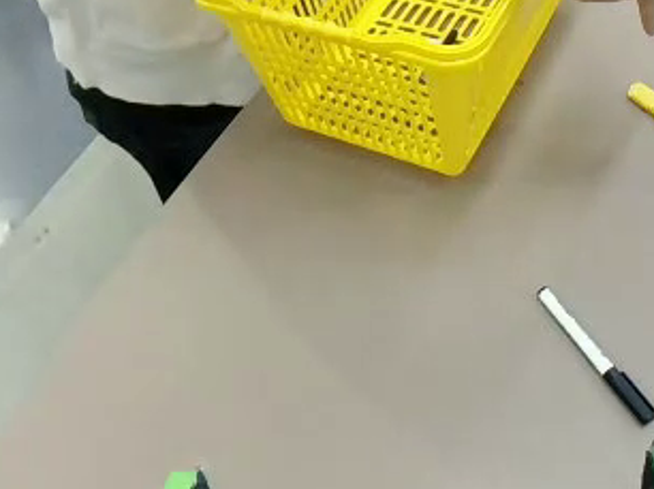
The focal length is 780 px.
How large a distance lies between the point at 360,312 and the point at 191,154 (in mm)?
385

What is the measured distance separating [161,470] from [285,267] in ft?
0.661

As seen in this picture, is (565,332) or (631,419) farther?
(565,332)

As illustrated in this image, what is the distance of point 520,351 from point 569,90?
28.3 cm

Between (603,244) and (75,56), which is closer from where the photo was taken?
(603,244)

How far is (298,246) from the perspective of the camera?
0.673m

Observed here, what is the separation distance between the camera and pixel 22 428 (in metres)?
0.623

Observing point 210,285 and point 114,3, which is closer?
point 210,285

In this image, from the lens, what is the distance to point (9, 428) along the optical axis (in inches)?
24.58

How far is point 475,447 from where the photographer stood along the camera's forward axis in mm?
550

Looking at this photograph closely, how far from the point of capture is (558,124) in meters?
0.697

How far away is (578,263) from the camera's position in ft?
2.018

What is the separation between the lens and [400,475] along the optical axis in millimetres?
549

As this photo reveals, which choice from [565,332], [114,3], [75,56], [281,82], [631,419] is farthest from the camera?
[75,56]

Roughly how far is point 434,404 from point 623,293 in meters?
0.179

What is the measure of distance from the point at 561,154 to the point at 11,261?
1613 millimetres

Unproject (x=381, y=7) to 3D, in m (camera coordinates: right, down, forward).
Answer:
(0.057, -0.261, 0.821)

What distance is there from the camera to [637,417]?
527 millimetres

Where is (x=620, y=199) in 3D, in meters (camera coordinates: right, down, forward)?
(0.256, -0.039, 0.641)

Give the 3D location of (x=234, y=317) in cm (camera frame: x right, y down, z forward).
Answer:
(-7.9, 6.1, 64.8)

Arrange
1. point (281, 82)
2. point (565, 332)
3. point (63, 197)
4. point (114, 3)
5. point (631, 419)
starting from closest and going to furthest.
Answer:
point (631, 419) → point (565, 332) → point (281, 82) → point (114, 3) → point (63, 197)

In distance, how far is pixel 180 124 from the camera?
878 millimetres

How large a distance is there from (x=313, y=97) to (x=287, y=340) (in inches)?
8.24
